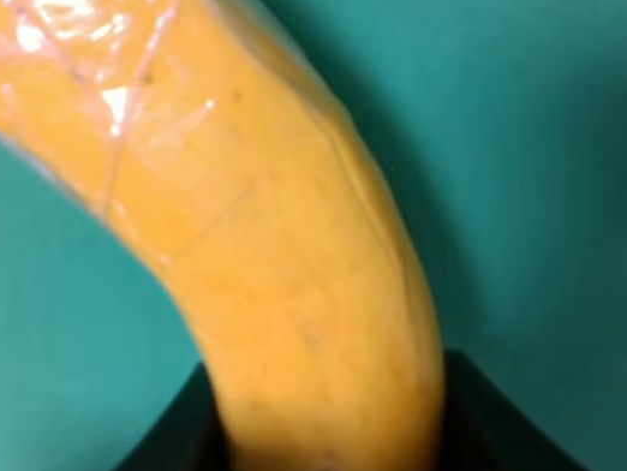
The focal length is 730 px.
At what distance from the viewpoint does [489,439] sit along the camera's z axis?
0.273ft

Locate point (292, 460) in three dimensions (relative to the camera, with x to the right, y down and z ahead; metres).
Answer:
(-0.003, 0.028, 0.090)

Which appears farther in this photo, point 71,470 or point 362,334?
point 71,470

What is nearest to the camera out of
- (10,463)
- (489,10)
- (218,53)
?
(218,53)

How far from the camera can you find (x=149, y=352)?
0.127 metres

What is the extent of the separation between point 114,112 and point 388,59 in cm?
4.8

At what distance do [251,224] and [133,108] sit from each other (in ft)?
0.060

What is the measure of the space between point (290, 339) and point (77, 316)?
52 mm

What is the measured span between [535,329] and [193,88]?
3.16 inches

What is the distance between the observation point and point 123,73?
0.260 feet

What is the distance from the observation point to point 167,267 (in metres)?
0.086

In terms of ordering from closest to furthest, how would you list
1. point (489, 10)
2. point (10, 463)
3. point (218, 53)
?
1. point (218, 53)
2. point (489, 10)
3. point (10, 463)

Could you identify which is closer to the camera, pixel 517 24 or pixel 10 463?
pixel 517 24

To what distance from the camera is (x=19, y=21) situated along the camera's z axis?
79mm

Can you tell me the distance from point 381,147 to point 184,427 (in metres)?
0.055

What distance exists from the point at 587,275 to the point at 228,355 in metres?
0.070

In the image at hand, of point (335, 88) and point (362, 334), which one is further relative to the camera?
point (335, 88)

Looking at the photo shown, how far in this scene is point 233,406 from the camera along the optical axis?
0.091 m

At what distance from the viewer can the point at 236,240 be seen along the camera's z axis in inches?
3.28

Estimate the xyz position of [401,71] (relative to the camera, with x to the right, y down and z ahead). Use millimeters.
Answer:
(14, -25, 113)

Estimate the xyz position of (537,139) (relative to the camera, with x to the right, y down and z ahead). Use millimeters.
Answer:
(36, -15, 119)

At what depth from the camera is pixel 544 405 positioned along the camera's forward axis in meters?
0.136

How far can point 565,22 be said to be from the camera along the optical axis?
112mm
